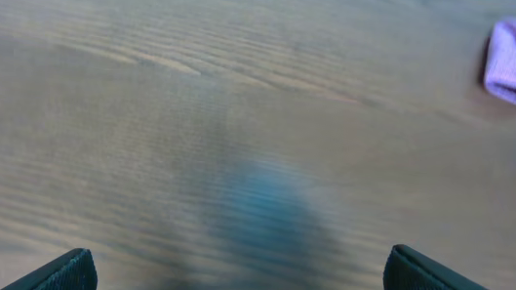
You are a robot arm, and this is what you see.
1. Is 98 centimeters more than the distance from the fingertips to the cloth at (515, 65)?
yep
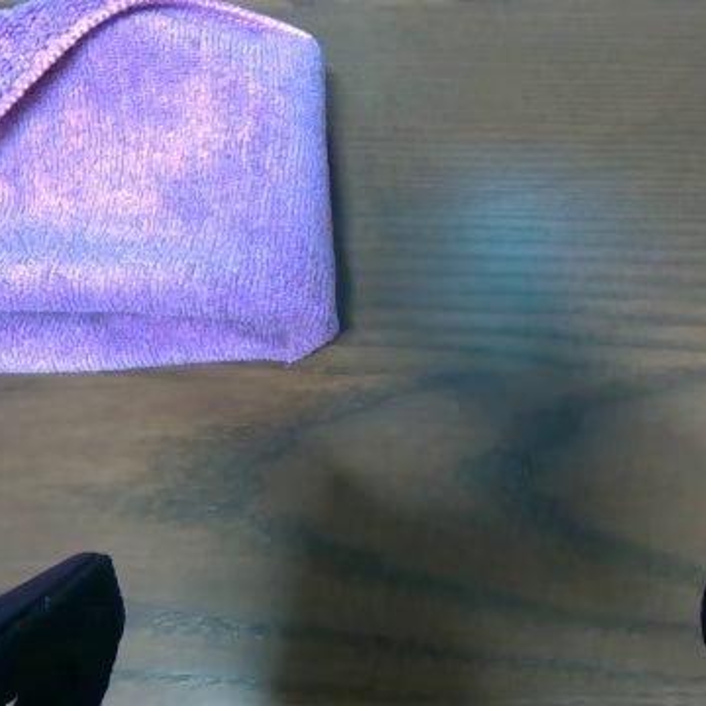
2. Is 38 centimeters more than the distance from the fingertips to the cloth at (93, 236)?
yep
